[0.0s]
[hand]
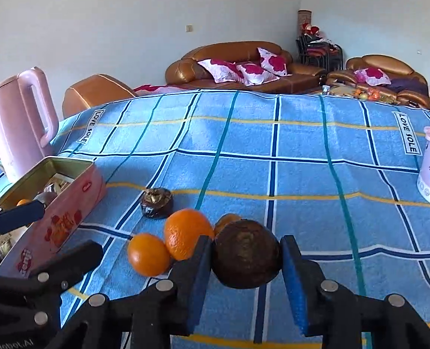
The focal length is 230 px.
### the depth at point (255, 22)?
115.7 inches

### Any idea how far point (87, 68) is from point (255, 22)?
98.3 inches

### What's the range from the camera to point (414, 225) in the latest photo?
6.9 inches

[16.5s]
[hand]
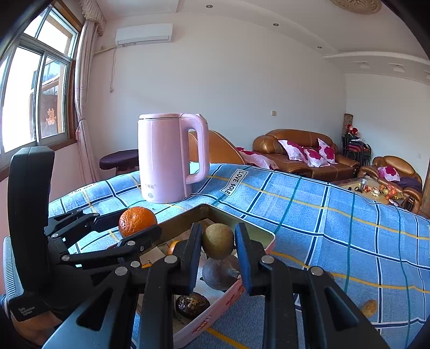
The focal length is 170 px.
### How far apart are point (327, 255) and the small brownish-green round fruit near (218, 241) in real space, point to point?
9.1 inches

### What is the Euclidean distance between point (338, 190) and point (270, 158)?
70.9 inches

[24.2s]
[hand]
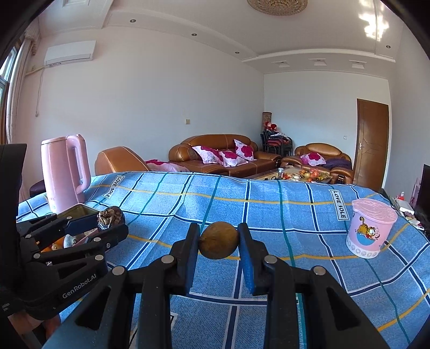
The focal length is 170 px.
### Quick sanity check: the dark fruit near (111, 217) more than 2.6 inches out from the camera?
Yep

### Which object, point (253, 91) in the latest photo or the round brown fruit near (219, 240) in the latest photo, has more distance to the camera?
Point (253, 91) in the latest photo

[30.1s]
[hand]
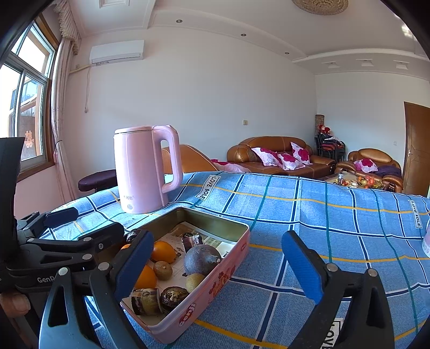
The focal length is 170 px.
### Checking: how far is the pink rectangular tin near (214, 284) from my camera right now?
6.3 inches

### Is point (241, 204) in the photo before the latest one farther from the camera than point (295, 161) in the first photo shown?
Yep

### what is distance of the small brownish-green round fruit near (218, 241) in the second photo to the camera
4.3 inches

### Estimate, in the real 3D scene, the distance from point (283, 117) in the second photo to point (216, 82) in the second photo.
51.5 inches

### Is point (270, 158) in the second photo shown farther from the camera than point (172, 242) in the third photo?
Yep

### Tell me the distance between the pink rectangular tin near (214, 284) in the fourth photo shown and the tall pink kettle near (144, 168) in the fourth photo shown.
12.3 inches

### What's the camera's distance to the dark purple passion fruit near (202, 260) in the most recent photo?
6.9 inches

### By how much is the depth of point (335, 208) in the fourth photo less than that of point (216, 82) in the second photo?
69.2 inches

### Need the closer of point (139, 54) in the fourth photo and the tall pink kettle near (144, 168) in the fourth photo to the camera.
The tall pink kettle near (144, 168) in the fourth photo

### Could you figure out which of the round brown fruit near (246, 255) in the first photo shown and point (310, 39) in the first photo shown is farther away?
Point (310, 39) in the first photo shown

